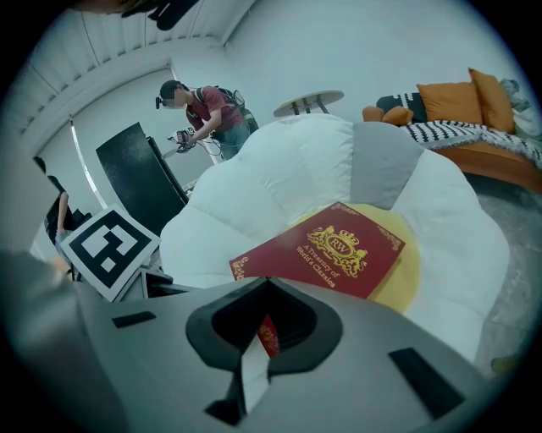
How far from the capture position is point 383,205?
0.311 m

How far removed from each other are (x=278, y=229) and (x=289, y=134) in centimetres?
35.8

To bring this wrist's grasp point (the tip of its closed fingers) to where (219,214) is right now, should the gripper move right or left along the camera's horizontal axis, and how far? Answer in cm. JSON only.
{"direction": "left", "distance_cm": 13.1}

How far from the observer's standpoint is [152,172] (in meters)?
0.825

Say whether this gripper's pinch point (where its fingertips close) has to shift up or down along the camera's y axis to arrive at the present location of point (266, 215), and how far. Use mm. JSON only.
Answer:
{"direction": "up", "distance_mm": 52}

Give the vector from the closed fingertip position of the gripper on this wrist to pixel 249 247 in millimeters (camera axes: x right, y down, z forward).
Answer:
(-40, 28, 202)

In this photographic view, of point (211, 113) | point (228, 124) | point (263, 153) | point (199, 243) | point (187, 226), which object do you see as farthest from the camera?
point (228, 124)

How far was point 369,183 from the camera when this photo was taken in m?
0.336

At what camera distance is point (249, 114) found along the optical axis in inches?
46.39

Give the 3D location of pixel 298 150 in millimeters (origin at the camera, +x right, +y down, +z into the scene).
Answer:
(105, -225, 415)

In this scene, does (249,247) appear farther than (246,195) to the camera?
No

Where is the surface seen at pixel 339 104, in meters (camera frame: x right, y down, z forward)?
(0.789, -1.235, 1.051)

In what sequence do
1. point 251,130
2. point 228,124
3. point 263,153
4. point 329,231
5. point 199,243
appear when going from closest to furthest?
point 329,231 < point 199,243 < point 263,153 < point 228,124 < point 251,130

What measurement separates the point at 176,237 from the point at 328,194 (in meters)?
0.473

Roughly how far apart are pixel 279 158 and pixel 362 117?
4.540ft

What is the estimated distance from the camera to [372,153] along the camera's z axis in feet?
1.061

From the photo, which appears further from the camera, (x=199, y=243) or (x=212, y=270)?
(x=199, y=243)

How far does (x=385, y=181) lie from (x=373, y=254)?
280mm

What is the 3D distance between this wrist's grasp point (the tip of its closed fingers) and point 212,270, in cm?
17.5

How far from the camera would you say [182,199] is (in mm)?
1110

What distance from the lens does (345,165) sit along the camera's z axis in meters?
0.378

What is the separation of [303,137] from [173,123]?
2.115m

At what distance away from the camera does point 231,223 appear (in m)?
0.352

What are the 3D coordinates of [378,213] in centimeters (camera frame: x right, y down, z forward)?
(30.6, -0.4, 29.3)

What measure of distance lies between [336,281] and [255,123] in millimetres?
1636

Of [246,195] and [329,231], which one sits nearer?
[329,231]

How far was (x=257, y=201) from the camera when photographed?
40.0 centimetres
